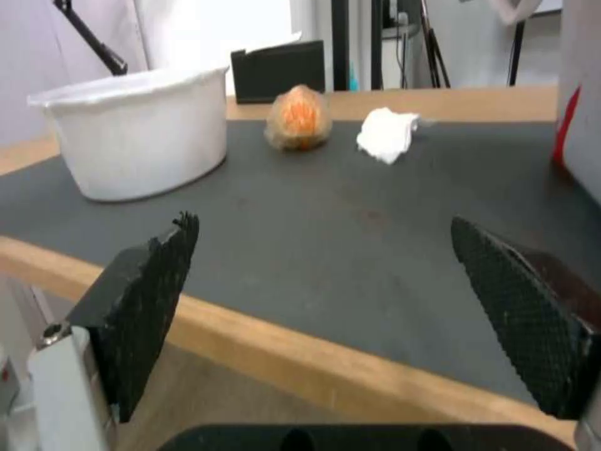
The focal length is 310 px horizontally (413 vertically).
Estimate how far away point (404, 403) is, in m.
0.141
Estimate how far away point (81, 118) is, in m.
0.300
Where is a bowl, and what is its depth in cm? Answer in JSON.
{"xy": [135, 128], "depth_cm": 31.3}
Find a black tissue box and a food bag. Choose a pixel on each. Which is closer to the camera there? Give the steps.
Black tissue box: at (278, 68), depth ~ 69.0 cm
Food bag: at (299, 117), depth ~ 40.2 cm
Depths: 40.2 < 69.0
Closer to the camera: food bag
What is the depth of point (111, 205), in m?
0.360
